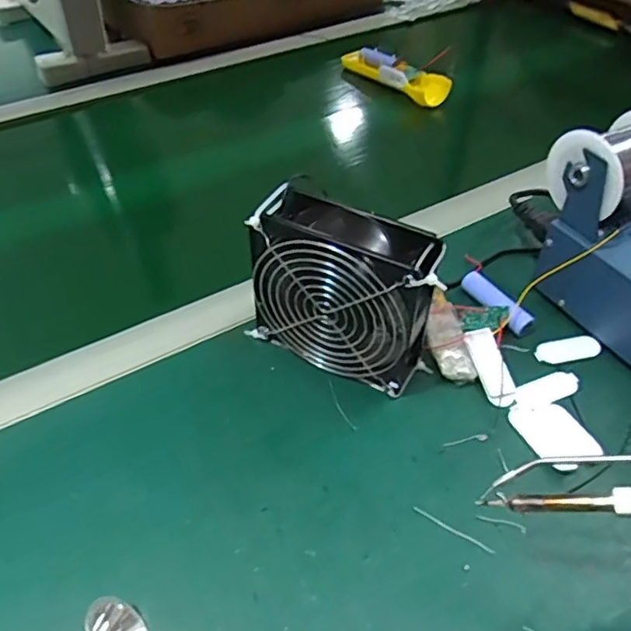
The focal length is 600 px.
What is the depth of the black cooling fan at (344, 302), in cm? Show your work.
Edges: (245, 223), (433, 292)
Real size: about 14.1 cm
Apparent size = sqrt((433 - 245)^2 + (292 - 223)^2) = 200 px
Distance = focal length * real size / apparent size = 600 * 14.1 / 200 = 42.3 cm
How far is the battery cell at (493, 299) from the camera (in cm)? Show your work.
Edges: (465, 275), (526, 327)
Real size: about 6.6 cm
Apparent size = sqrt((526 - 465)^2 + (327 - 275)^2) = 80 px
Distance = focal length * real size / apparent size = 600 * 6.6 / 80 = 49.5 cm
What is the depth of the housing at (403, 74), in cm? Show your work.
Edges: (343, 55), (448, 97)
Real size: about 14.6 cm
Apparent size = sqrt((448 - 343)^2 + (97 - 55)^2) = 113 px
Distance = focal length * real size / apparent size = 600 * 14.6 / 113 = 77.5 cm
